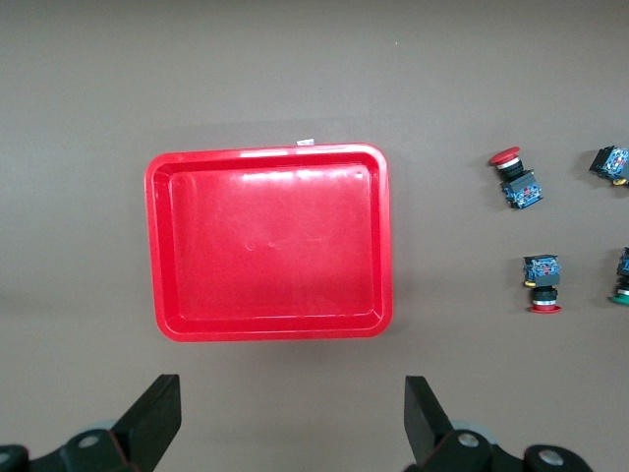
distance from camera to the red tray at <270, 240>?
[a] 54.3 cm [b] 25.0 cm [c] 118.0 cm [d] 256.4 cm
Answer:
[a] 54.3 cm
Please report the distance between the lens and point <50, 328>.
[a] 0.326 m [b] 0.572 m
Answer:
[b] 0.572 m
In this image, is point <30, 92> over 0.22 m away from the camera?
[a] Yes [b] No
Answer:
[a] Yes
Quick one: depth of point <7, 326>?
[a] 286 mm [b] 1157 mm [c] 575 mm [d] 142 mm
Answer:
[c] 575 mm
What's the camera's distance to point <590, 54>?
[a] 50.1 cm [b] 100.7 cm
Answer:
[a] 50.1 cm
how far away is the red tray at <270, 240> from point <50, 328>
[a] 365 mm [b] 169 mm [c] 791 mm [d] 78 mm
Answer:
[a] 365 mm
